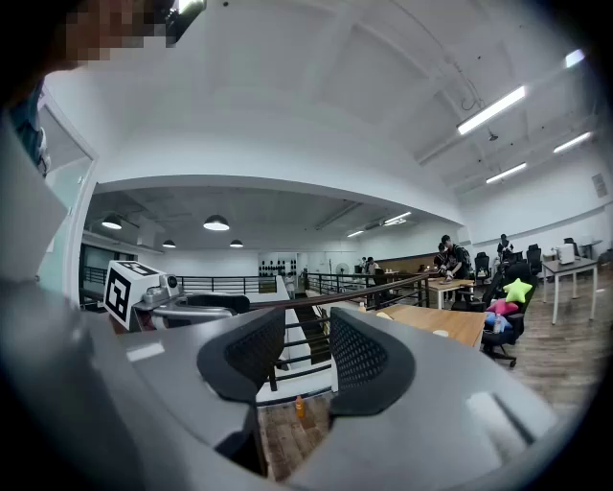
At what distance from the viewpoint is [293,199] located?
16.088 ft

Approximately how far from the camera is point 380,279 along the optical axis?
130.29 inches

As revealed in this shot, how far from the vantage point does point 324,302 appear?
136.0 centimetres

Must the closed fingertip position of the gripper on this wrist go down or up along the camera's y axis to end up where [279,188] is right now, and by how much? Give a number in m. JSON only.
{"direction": "up", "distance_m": 0.648}

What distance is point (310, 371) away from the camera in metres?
1.157

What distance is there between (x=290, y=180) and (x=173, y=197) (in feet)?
15.696

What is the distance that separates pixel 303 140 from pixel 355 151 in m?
0.865

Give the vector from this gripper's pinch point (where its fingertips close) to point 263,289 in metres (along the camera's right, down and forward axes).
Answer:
(-2.181, 2.452, 7.119)

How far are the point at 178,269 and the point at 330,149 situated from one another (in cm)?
765.7

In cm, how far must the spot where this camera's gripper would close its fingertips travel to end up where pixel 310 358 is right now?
153.8

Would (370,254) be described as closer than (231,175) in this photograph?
No

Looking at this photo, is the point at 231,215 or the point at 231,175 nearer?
the point at 231,175

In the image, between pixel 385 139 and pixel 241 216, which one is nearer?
pixel 385 139

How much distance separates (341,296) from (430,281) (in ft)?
8.799

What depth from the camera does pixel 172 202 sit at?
3967 mm

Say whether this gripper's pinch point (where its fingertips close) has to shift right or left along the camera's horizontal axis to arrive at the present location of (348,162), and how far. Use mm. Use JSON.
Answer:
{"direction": "right", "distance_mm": 596}

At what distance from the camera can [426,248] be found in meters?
5.138

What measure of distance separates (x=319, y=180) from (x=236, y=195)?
3664 mm

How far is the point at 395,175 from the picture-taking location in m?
2.216

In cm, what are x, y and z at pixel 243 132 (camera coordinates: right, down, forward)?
(-72.4, -126.4, 139.2)

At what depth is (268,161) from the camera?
1.419 metres

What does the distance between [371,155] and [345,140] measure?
0.512m

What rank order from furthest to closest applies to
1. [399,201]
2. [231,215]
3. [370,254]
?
[370,254] → [231,215] → [399,201]

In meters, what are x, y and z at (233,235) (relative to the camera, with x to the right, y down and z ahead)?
(-3.404, -0.267, 6.406)

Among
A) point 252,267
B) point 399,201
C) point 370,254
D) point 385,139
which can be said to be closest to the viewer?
point 399,201

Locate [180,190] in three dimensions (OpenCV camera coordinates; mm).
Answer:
(-3762, -1525, 3441)

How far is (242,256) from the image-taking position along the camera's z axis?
665.7 centimetres
